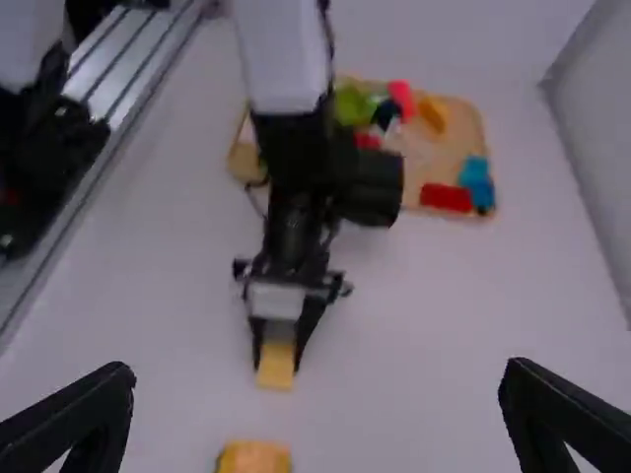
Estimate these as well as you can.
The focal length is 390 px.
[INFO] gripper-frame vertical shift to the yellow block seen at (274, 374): down by 19.9 cm
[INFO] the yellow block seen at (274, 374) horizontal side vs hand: left
